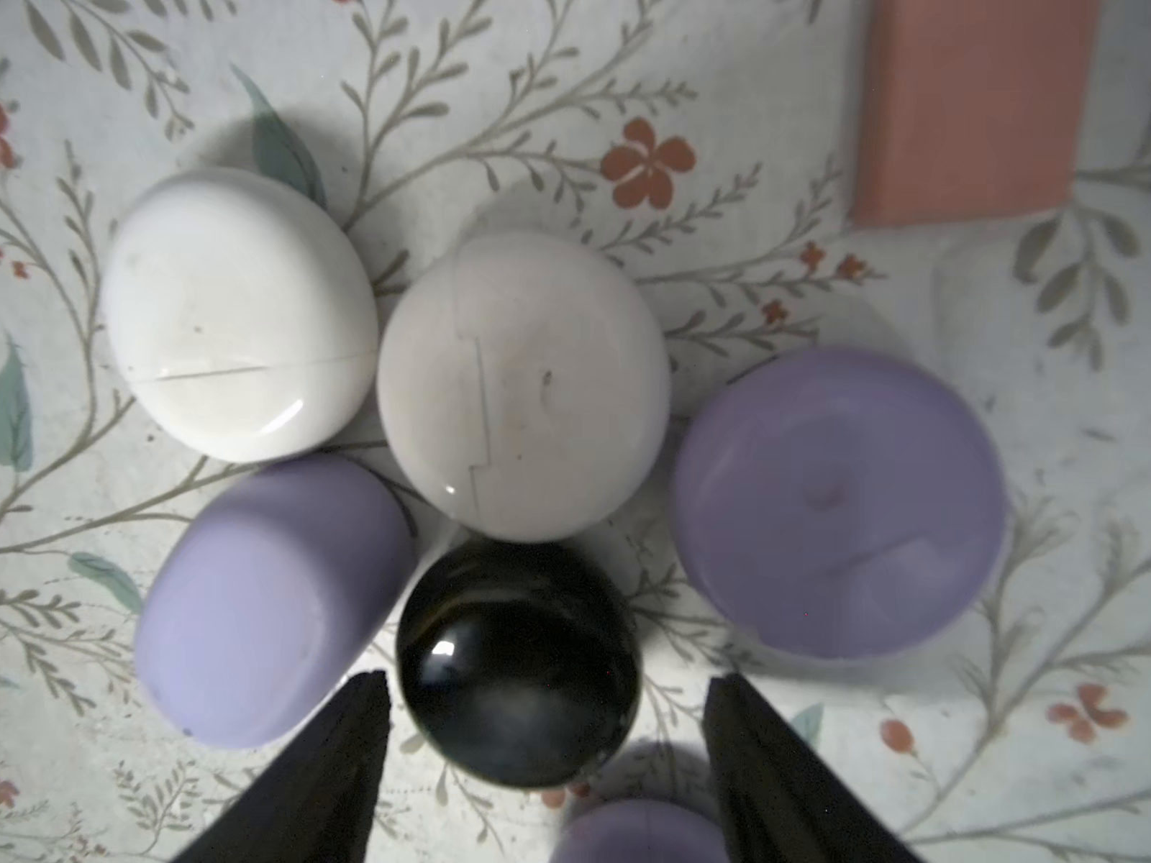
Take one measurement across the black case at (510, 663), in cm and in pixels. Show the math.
Physical size: about 4.6 cm
Edge pixels: (397, 656), (640, 673)
Size in pixels = sqrt((640 - 397)^2 + (673 - 656)^2) = 244 px
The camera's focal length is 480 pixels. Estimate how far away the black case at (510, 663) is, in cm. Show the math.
Depth = focal length * physical size / size in pixels = 480 * 4.6 / 244 = 9.0 cm
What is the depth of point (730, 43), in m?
0.078
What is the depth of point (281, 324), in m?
0.081
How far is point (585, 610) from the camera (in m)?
0.088
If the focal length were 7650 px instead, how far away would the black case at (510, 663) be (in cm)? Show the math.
Depth = focal length * physical size / size in pixels = 7650 * 4.6 / 244 = 144.2 cm
